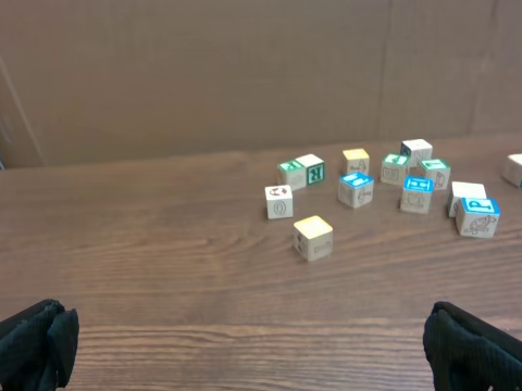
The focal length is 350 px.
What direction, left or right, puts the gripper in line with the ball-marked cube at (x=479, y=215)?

Right.

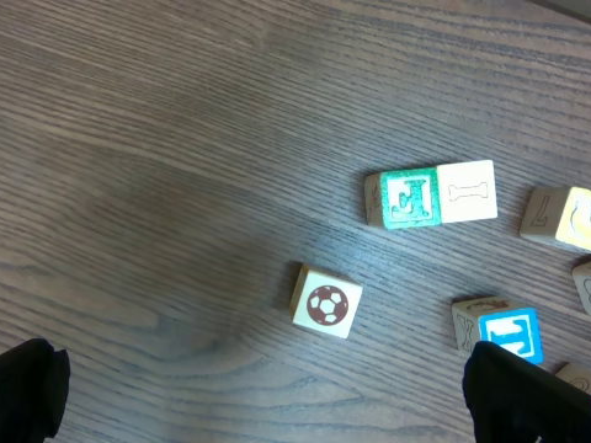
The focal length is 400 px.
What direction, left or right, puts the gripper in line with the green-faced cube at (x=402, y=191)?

Right.

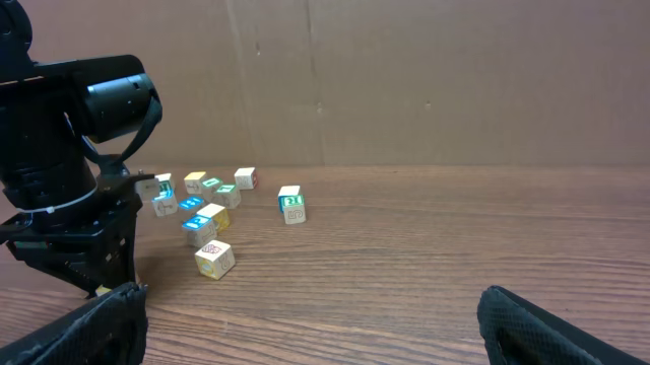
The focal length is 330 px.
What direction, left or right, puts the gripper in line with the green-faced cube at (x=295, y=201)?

Left.

